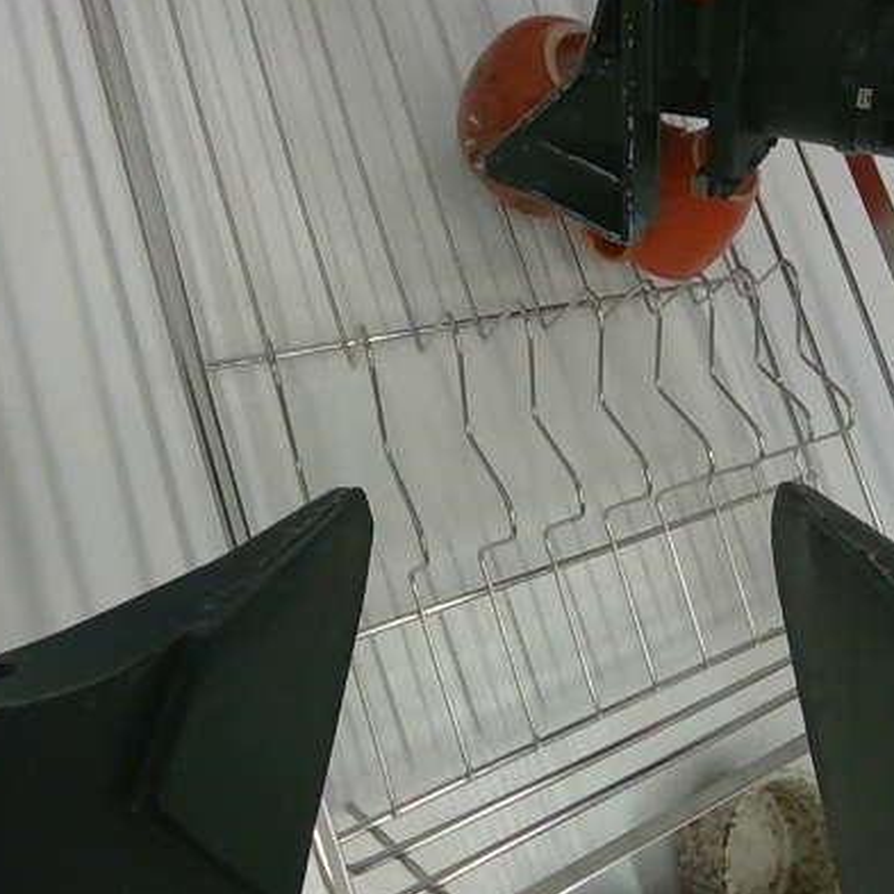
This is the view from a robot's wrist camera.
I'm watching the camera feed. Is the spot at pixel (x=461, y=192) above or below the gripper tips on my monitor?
In the image, the spot at pixel (x=461, y=192) is above the gripper tips.

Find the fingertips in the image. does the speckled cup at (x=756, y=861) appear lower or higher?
In the image, the speckled cup at (x=756, y=861) appears lower than the fingertips.

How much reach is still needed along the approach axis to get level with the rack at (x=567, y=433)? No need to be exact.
Along the tool axis, the rack at (x=567, y=433) sits beyond the tool tip by 0.17 m.

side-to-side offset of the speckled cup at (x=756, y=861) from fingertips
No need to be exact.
Lining my fingers up with the speckled cup at (x=756, y=861) takes a sideways move of 0.09 m right.

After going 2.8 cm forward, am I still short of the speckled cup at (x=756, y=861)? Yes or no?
no

